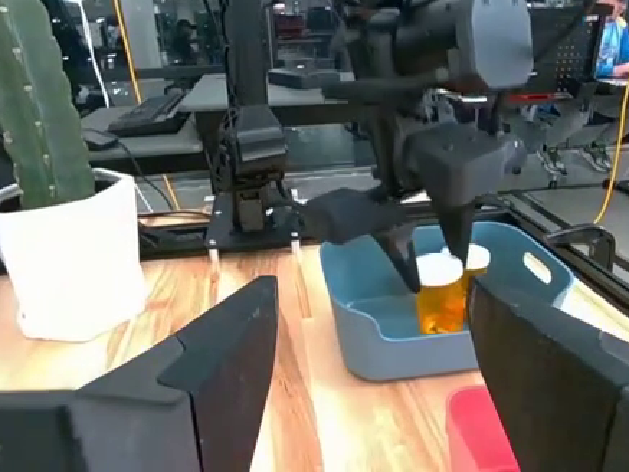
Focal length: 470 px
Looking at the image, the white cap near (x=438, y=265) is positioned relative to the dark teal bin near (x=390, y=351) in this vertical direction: up.
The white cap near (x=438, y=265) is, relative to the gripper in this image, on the right.
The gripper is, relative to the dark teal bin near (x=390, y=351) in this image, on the left.
